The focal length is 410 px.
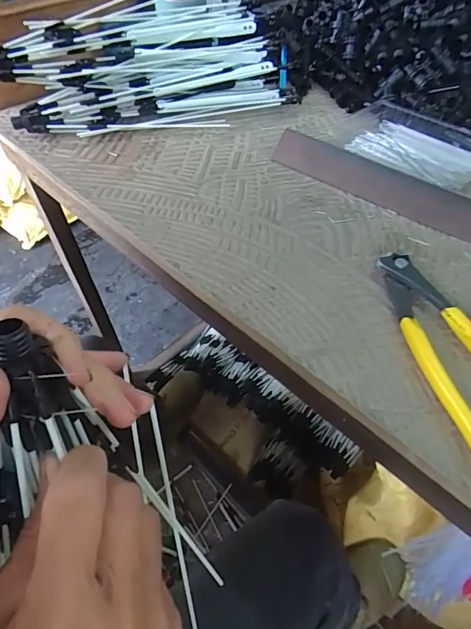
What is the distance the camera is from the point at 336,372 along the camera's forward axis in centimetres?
26.2

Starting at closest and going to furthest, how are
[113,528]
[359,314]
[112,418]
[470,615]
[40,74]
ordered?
[113,528], [112,418], [359,314], [40,74], [470,615]

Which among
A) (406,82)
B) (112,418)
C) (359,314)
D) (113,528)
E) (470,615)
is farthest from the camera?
(470,615)

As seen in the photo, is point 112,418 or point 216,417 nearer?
point 112,418

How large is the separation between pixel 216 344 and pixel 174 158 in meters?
0.624

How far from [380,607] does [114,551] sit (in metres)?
0.733

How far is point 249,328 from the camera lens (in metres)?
0.288

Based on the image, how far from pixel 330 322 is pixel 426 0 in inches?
18.27

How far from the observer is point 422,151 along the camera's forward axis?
418mm

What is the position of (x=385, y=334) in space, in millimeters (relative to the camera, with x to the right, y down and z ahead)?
(104, 14, 281)

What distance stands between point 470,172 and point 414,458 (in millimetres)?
294

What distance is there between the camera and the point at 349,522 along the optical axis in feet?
2.437

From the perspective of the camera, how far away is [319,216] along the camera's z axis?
14.30 inches

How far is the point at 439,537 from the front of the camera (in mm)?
575

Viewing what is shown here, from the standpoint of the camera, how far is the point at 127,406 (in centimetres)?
18.2

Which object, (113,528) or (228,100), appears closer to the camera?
(113,528)

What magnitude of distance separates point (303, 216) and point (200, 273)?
11.5 cm

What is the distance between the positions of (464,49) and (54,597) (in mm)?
612

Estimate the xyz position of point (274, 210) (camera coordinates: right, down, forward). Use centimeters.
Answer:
(3.7, -9.6, 37.1)

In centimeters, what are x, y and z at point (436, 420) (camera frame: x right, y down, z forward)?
(11.9, 6.2, 24.1)

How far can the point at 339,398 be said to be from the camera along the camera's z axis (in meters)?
0.255

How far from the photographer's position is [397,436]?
235 mm

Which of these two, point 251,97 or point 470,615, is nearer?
point 251,97
